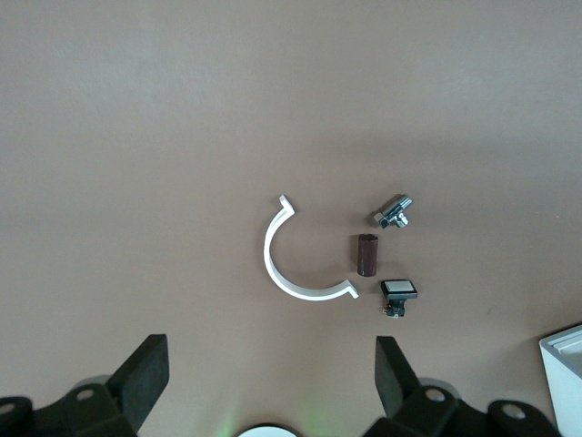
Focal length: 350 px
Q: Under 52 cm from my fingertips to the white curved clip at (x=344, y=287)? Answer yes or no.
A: yes
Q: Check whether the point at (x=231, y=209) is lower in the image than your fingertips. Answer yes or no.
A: no
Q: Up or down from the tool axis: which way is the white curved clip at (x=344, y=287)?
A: down
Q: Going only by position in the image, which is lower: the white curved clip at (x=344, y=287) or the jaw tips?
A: the jaw tips
